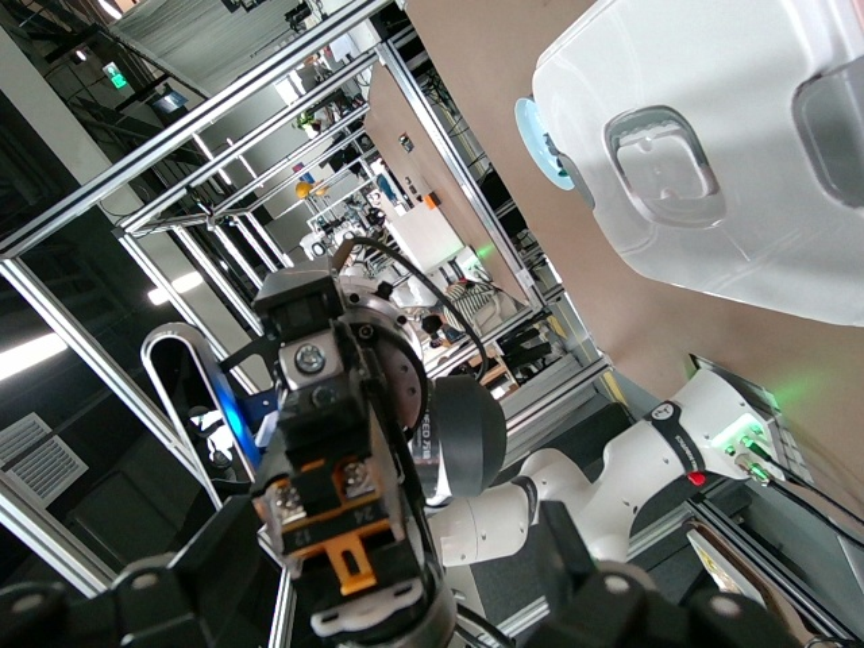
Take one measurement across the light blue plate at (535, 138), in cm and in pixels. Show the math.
Real span ~ 17.3 cm
Edge pixels: (518, 100), (561, 188)
Apparent span = sqrt((561 - 518)**2 + (188 - 100)**2) = 98 px
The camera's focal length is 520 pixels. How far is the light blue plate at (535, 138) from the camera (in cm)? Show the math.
Depth = focal length * real span / apparent span = 520 * 17.3 / 98 = 91.8 cm
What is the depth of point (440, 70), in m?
1.32
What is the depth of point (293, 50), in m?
1.26
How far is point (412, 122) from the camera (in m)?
2.17
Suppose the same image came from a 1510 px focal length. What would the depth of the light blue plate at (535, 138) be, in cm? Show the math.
Depth = focal length * real span / apparent span = 1510 * 17.3 / 98 = 266.6 cm
